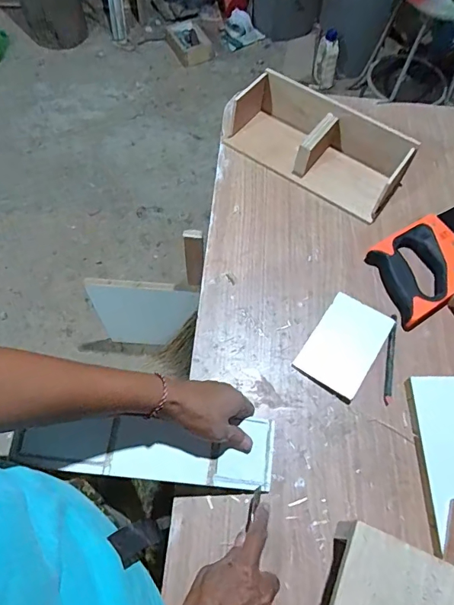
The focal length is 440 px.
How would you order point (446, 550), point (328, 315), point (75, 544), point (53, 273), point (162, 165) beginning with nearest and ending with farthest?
point (75, 544), point (446, 550), point (328, 315), point (53, 273), point (162, 165)

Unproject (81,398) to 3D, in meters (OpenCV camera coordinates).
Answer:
(-0.117, 0.078, 0.355)

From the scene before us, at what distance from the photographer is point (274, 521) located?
45.6cm

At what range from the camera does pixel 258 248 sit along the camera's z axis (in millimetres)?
610

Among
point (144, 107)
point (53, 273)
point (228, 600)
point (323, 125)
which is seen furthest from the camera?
point (144, 107)

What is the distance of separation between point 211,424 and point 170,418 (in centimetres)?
4.1

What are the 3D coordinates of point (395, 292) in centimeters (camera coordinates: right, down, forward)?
(22.4, -1.4, 58.3)

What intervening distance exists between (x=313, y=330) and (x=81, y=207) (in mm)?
1264

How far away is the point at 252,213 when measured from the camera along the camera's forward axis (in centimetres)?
63.7

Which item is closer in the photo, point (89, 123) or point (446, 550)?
point (446, 550)

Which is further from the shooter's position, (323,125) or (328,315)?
(323,125)

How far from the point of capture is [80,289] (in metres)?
1.46

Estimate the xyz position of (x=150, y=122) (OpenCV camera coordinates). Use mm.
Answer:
(-306, -720, 1759)

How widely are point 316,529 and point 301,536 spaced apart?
0.02m

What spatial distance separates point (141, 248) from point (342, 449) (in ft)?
3.85

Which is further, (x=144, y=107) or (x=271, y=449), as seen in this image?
(x=144, y=107)

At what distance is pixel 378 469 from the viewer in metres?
0.48

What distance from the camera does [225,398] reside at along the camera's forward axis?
0.44 metres

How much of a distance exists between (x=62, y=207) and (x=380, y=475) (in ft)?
4.71

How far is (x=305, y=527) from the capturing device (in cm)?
45.4

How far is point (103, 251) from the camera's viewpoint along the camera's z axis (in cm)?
149.4

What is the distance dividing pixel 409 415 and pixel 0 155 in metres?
1.73

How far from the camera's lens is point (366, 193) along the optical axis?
660 mm
